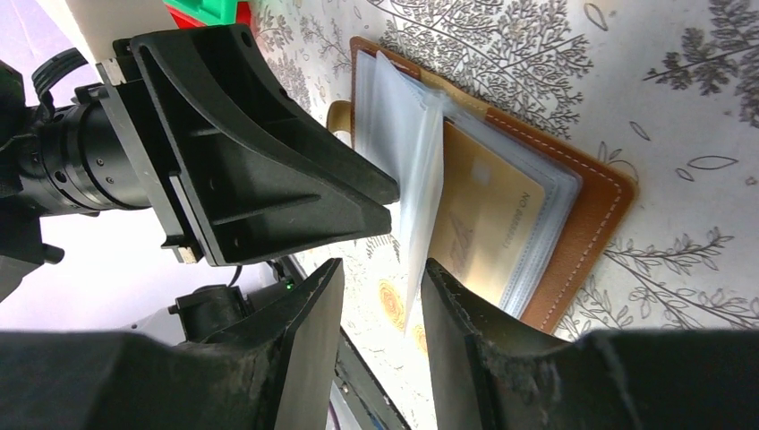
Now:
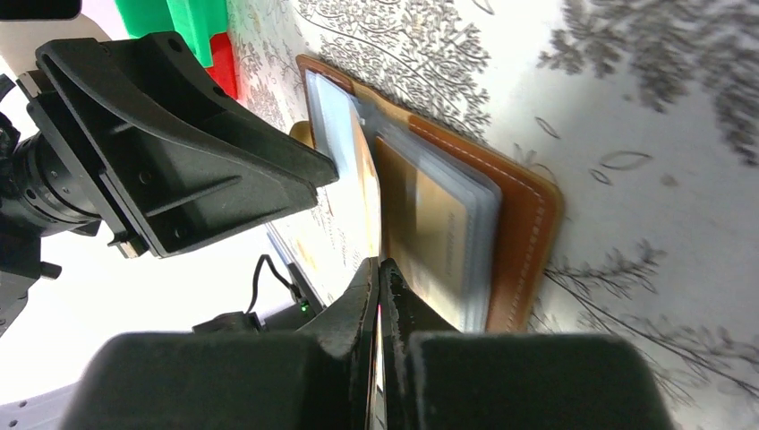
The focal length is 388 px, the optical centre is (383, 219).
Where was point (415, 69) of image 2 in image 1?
[503, 67]
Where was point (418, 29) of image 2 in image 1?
[517, 32]
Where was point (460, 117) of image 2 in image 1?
[545, 114]
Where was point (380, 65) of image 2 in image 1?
[460, 58]
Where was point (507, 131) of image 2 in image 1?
[596, 130]
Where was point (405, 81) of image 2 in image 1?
[488, 76]
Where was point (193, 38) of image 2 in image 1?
[221, 2]
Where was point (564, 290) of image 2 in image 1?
[622, 268]
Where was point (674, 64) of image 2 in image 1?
out of view
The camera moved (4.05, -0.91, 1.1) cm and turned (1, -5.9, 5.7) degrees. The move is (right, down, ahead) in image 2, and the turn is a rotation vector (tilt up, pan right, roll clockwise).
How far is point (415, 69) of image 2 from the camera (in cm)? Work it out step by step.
Same point in image 1: (503, 67)
Lens distortion: small
With the camera's turn undone = (503, 67) rotated by (-1, 5.9, -5.7) degrees = (531, 56)
Shift in x = 531 - 415 = 116 px
Pixels from centre = 531 - 383 = 148 px
Depth = (focal length × move right - pixels from centre × move ahead) / shift = (388 × 4.05 - 148 × 1.1) / 116 = (1571.4 - 162.8) / 116 = 1408.6 / 116 = 12.1 cm
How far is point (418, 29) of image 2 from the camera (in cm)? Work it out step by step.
Same point in image 1: (517, 32)
Lens distortion: small
With the camera's turn undone = (517, 32) rotated by (-1, 5.9, -5.7) degrees = (542, 18)
Shift in x = 542 - 418 = 124 px
Pixels from centre = 542 - 383 = 159 px
Depth = (focal length × move right - pixels from centre × move ahead) / shift = (388 × 4.05 - 159 × 1.1) / 124 = (1571.4 - 174.9) / 124 = 1396.5 / 124 = 11.3 cm
